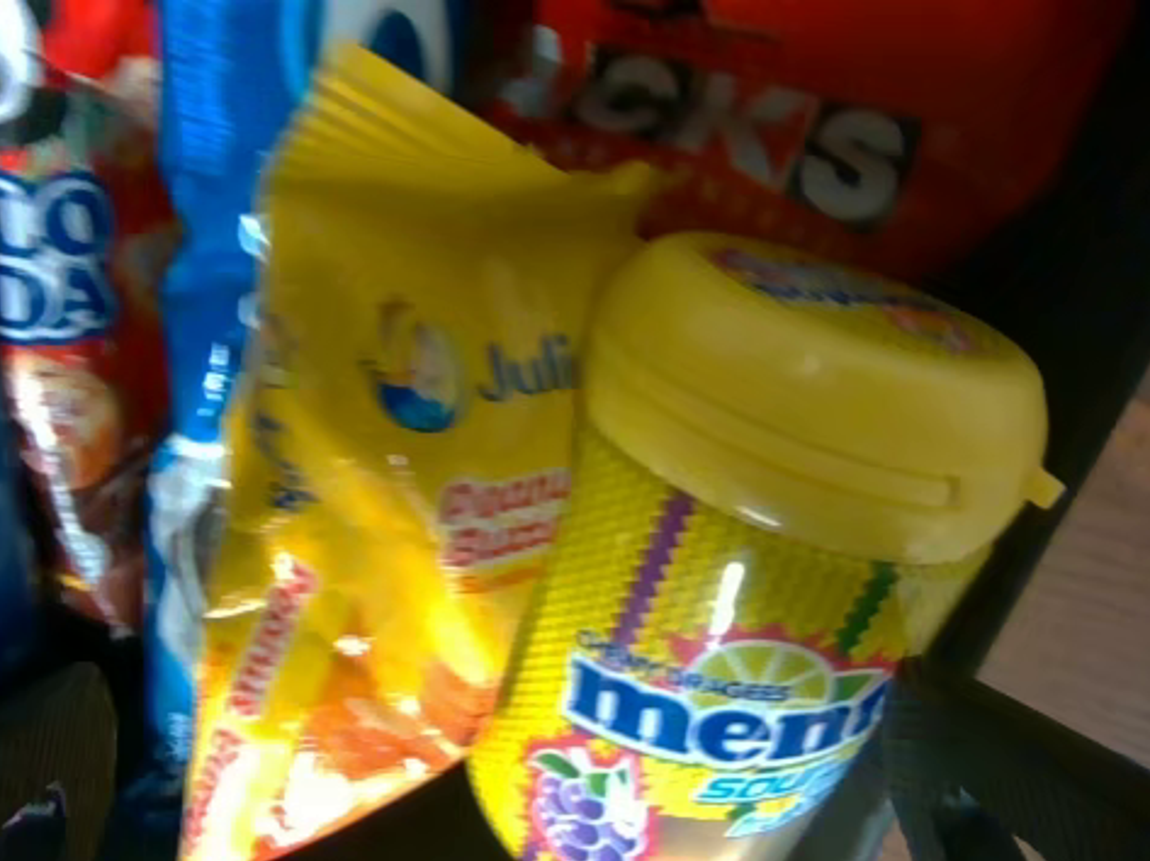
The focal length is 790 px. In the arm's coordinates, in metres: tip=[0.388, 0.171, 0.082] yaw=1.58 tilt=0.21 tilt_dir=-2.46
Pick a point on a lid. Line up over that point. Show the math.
Lid: at (820, 400)
Where the gripper would land: (490, 697)
Gap right in the image: about 0.034 m
Gap up in the image: about 0.041 m
Image right, in the arm's axes = (cos(yaw), sin(yaw)) = (cos(1.58), sin(1.58)) = (-0.009, 1.000)
Image up, in the arm's axes = (-sin(yaw), cos(yaw)) = (-1.000, -0.009)
Move = gap right * image right + gap up * image up = 0.034 * (-0.009, 1.000) + 0.041 * (-1.000, -0.009) = (-0.041, 0.034) m
Goal = tip + move = (0.388, 0.171) + (-0.041, 0.034) = (0.347, 0.205) m
Distance to move = sqrt((-0.041)^2 + 0.034^2) = 0.053 m
Lined up already (within 0.02 m)? 0.053 >= 0.02, so no
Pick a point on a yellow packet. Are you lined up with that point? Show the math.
Yellow packet: at (448, 244)
Where the gripper would land: (490, 697)
Gap right in the image: about -0.004 m
Gap up in the image: about 0.056 m
Image right, in the arm's axes = (cos(yaw), sin(yaw)) = (cos(1.58), sin(1.58)) = (-0.009, 1.000)
Image up, in the arm's axes = (-sin(yaw), cos(yaw)) = (-1.000, -0.009)
Move = gap right * image right + gap up * image up = -0.004 * (-0.009, 1.000) + 0.056 * (-1.000, -0.009) = (-0.056, -0.005) m
Goal = tip + move = (0.388, 0.171) + (-0.056, -0.005) = (0.332, 0.166) m
Distance to move = sqrt((-0.056)^2 + (-0.005)^2) = 0.056 m
Lined up (within 0.02 m)? 0.056 >= 0.02, so no
